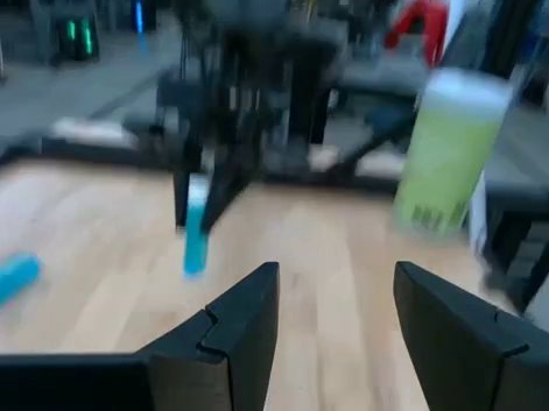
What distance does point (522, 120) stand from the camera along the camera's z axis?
4.367 meters

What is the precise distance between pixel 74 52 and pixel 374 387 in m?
5.357

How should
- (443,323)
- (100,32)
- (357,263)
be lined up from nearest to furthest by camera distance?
(443,323) → (357,263) → (100,32)

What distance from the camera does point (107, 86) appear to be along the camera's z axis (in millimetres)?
3943

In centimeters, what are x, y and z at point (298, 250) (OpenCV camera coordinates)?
(3.3, 6.0, 49.7)

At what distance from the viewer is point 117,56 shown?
507.4 centimetres

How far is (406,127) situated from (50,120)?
3.242 m

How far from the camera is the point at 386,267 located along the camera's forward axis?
479 mm

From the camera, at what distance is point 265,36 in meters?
0.299

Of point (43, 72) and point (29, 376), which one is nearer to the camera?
point (29, 376)

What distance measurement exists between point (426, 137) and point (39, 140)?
637 millimetres

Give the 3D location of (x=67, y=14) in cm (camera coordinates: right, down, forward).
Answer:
(-236.9, -219.1, 449.0)

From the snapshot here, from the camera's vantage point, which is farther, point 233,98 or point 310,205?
point 310,205

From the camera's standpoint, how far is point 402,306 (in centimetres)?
9.6

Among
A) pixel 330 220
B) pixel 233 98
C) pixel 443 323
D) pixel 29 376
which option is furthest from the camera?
pixel 330 220

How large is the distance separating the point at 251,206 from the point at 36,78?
14.289 feet

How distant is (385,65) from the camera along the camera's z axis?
131.3 cm

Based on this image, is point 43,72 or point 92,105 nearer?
point 92,105

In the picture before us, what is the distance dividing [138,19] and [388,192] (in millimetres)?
6297

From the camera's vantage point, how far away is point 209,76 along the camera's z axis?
31.0 centimetres

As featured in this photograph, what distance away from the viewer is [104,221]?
0.522m

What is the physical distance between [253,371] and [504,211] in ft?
2.246

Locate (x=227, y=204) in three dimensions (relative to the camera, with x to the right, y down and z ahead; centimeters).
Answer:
(-4.3, -0.1, 35.6)
